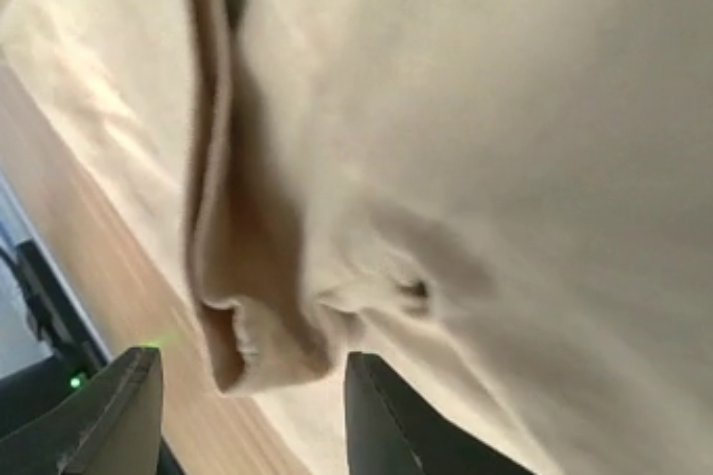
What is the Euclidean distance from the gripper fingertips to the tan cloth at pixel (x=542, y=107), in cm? About 6.6 cm.
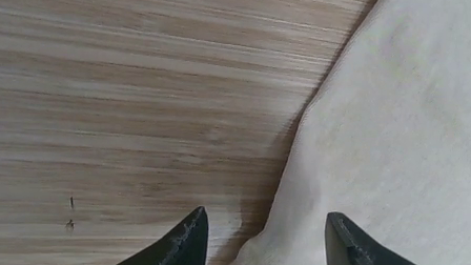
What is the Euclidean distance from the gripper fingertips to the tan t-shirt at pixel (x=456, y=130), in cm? About 9.3 cm.
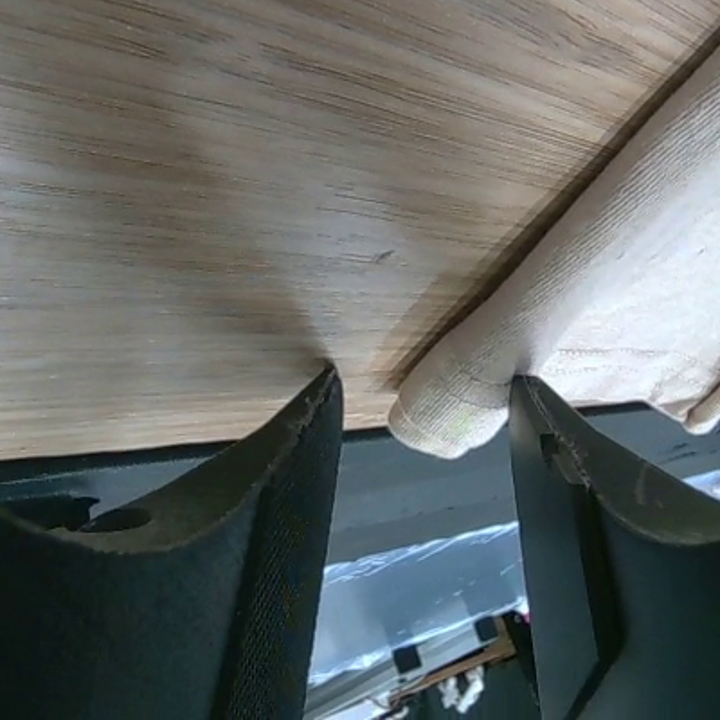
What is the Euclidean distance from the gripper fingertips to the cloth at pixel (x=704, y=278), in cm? About 7.1 cm.
